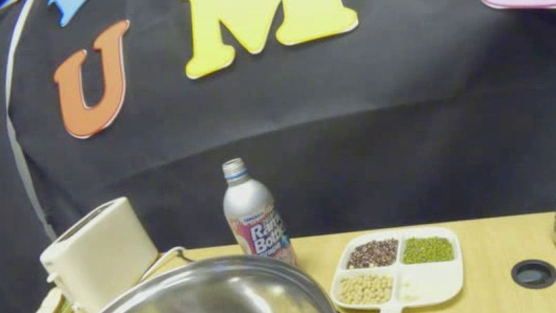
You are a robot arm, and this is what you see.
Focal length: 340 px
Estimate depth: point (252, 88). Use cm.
65.8
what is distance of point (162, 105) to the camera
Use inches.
28.9
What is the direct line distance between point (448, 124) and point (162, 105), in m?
0.594
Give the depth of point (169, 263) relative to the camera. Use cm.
66.9
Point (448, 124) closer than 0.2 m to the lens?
Nope.
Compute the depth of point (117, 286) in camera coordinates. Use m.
0.562
